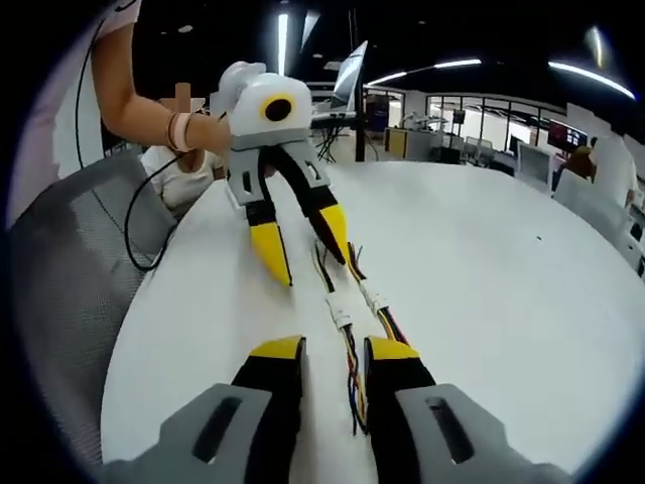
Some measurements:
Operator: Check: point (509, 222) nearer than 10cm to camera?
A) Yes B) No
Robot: B
